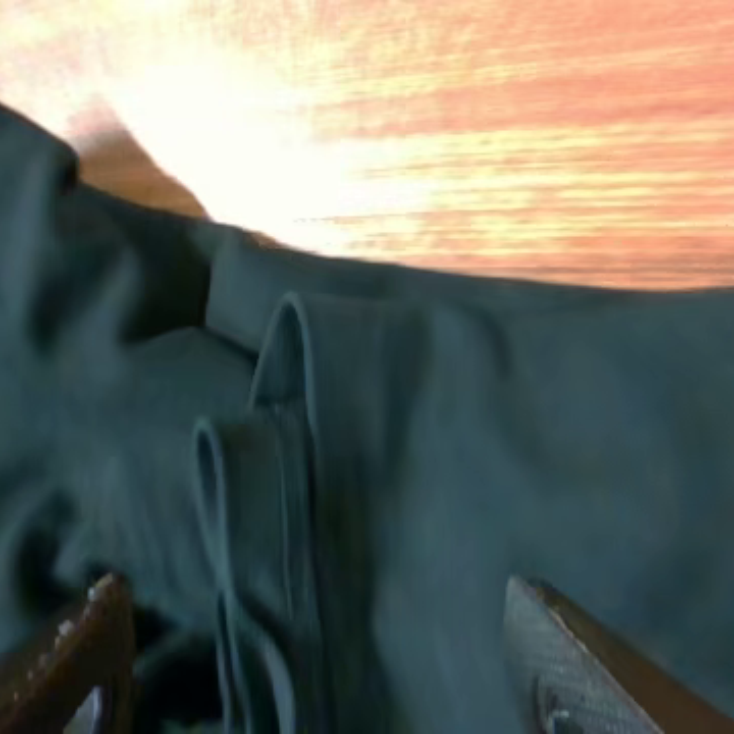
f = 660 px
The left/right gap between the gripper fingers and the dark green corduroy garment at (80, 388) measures 69 mm left.
